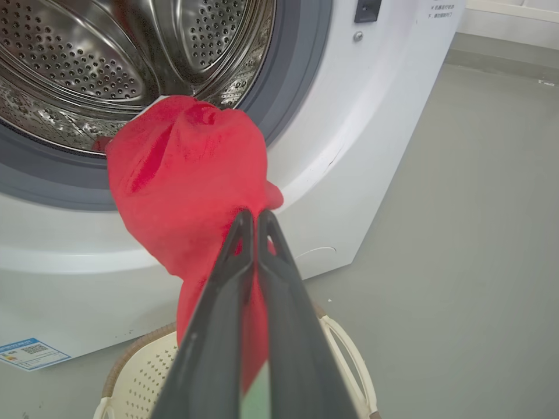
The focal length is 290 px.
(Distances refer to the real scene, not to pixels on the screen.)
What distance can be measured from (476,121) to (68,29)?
1180mm

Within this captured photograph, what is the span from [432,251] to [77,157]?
68.6 cm

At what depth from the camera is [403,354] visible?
0.520 m

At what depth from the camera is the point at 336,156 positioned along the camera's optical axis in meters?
0.339

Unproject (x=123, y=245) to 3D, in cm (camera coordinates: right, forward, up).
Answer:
(-18.7, 33.4, -4.3)

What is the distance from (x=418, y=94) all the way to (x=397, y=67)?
0.052 metres

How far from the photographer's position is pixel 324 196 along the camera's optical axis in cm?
38.0

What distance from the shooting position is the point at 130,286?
1.199ft

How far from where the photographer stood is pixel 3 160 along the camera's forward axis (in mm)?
224

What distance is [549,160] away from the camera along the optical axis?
0.884 m

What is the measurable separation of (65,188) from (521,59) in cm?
174.6

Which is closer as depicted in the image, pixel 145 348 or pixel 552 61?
pixel 145 348

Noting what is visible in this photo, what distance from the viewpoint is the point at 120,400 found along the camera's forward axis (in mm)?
345

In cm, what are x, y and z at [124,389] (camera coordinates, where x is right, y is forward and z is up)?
(-19.7, 35.6, -23.1)

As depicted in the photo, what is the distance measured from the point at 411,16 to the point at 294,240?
11.75 inches

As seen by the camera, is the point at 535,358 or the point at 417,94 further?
the point at 535,358

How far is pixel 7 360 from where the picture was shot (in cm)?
39.1

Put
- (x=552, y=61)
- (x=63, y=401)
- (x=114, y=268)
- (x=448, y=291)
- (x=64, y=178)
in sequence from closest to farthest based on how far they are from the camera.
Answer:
1. (x=64, y=178)
2. (x=114, y=268)
3. (x=63, y=401)
4. (x=448, y=291)
5. (x=552, y=61)

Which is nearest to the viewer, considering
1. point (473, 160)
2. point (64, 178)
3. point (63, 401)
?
point (64, 178)

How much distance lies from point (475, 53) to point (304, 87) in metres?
1.454

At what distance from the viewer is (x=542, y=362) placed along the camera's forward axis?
0.512 m

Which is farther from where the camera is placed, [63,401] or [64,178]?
[63,401]

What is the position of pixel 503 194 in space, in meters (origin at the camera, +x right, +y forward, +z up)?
(0.593, 0.787, 0.041)
